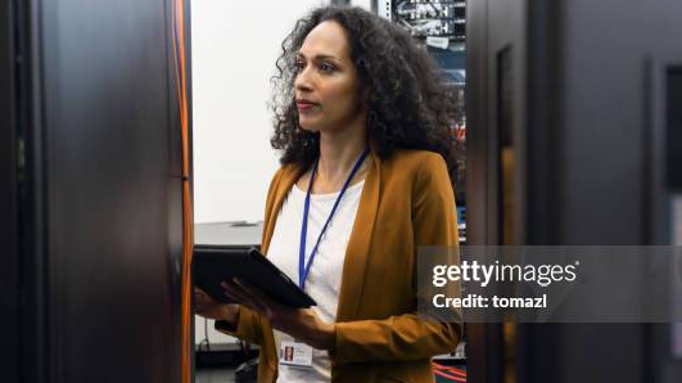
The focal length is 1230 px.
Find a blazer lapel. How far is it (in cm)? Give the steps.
Pixel: (360, 246)
Edge pixels: (344, 319), (376, 156)
Span in the image = √((376 − 344)² + (319 − 156)²) = 166 px
Physical span ≈ 30.0 cm
Depth = focal length × physical span / span in the image = 1230 × 30.0 / 166 = 222.3 cm
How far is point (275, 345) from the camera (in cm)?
232.1
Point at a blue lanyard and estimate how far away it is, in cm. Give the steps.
Pixel: (305, 225)
Edge pixels: (298, 284), (366, 148)
Span in the image = √((366 − 298)² + (284 − 148)²) = 152 px
Physical span ≈ 28.2 cm
Depth = focal length × physical span / span in the image = 1230 × 28.2 / 152 = 228.2 cm
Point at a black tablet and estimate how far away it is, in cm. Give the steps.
Pixel: (245, 271)
Edge pixels: (193, 261), (315, 302)
Span in the image = √((315 − 193)² + (302 − 261)²) = 129 px
Physical span ≈ 20.8 cm
Depth = focal length × physical span / span in the image = 1230 × 20.8 / 129 = 198.3 cm
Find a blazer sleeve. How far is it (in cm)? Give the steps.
Pixel: (410, 325)
Edge pixels: (384, 359), (443, 161)
Span in the image = √((443 − 384)² + (359 − 161)²) = 207 px
Physical span ≈ 37.2 cm
Depth = focal length × physical span / span in the image = 1230 × 37.2 / 207 = 221.0 cm
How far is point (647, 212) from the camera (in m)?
1.304
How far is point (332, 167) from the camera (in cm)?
237.8
